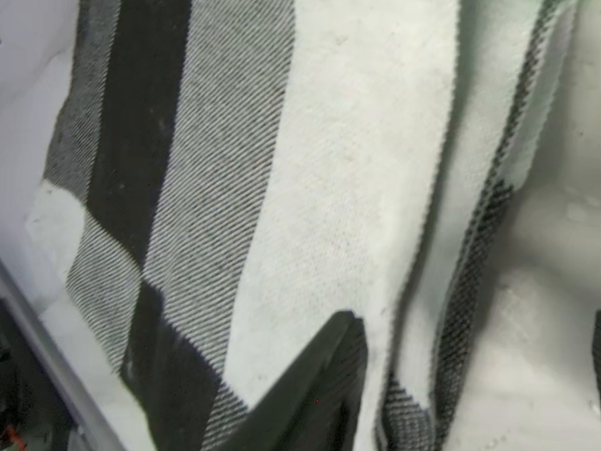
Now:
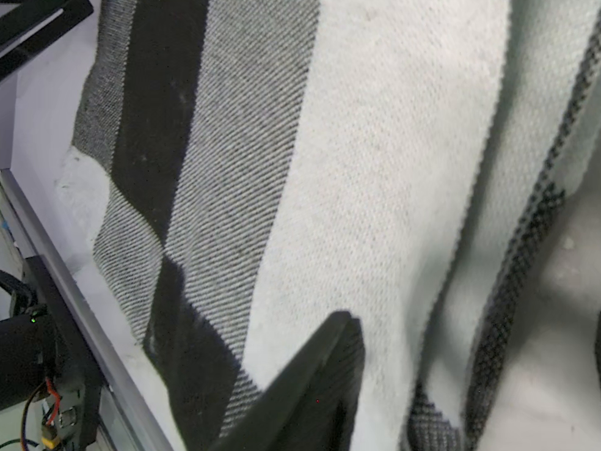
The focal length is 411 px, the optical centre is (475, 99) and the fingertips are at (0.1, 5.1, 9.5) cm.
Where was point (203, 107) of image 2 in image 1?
[182, 132]
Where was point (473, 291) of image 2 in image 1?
[436, 281]
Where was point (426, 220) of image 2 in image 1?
[394, 221]
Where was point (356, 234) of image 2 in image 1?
[331, 240]
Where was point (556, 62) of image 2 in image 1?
[499, 75]
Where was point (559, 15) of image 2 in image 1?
[500, 35]
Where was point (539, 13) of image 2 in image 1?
[484, 33]
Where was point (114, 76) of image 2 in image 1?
[90, 107]
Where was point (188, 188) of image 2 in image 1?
[167, 211]
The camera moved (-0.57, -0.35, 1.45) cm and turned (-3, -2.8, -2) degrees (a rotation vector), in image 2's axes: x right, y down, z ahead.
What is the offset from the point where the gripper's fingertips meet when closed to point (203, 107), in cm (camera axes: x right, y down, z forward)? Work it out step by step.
In image 1: (182, 132)
Lens distortion: small
Corrected for the turn = (182, 132) rotated by (3, 2.8, 2) degrees = (211, 100)
Parallax in x = 211 - 203 = 8 px, too small to triangulate
Depth ≈ 18.2 cm
Right of the camera = (x - centre x) × depth / focal length = (203 - 475) × 18.2 / 411 = -12.0 cm
Down from the camera = (y - centre y) × depth / focal length = (107 - 99) × 18.2 / 411 = 0.4 cm
Offset = (right, down, depth) - fingertips = (-12.0, 0.4, 18.2) - (0.1, 5.1, 9.5) = (-12.1, -4.7, 8.7) cm
Between the fingers? no
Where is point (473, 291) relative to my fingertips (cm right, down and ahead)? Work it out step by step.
In image 1: (436, 281)
Lens distortion: small
Corrected for the turn = (436, 281) rotated by (3, 2.8, 2) degrees = (451, 254)
Parallax in y = 254 - 291 = -37 px
Pixels from centre = 254 - 99 = 155 px
Depth = (focal length × move down - pixels from centre × move ahead) / parallax = (411 × (-0.35) - 155 × 1.45) / (-37) = (-143.85 - 224.75) / (-37) = -368.6 / (-37) = 10.0 cm
Right of the camera ≈ -0.1 cm
Down from the camera ≈ 4.3 cm
Offset = (right, down, depth) - fingertips = (-0.1, 4.3, 10.0) - (0.1, 5.1, 9.5) = (-0.2, -0.8, 0.5) cm
Between the fingers? maybe
